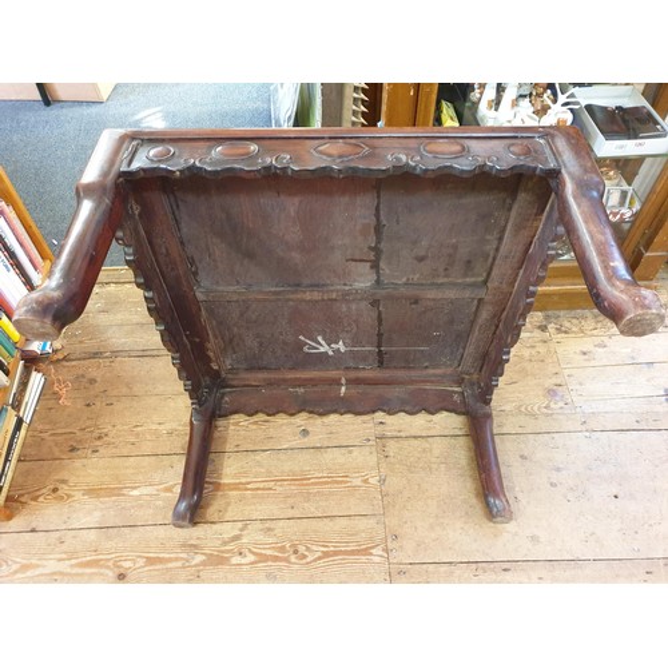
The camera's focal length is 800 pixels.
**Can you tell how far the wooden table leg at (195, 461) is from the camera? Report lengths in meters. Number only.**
1.91

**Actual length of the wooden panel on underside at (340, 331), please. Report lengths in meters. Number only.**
0.58

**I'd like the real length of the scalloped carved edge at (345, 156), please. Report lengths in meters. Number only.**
0.74

